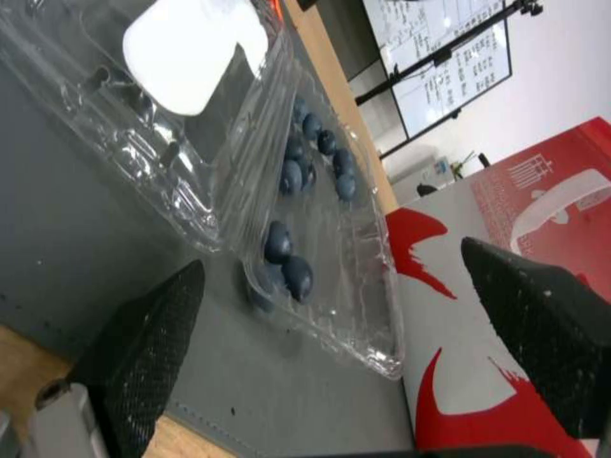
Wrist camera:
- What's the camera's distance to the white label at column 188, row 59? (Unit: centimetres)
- 13.5cm
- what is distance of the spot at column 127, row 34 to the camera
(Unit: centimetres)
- 11.7cm
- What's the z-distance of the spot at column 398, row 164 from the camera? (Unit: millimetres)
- 3159mm
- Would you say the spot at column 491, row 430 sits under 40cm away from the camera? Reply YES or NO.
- YES
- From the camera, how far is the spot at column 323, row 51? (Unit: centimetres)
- 55.9cm
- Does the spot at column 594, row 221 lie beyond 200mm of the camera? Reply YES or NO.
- YES
